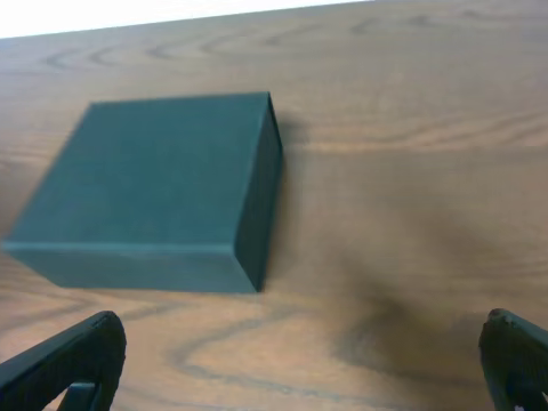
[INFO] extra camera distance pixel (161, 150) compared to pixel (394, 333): 0.05 m
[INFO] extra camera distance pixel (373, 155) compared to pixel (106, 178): 0.07 m
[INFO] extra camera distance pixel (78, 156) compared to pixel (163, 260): 0.07 m
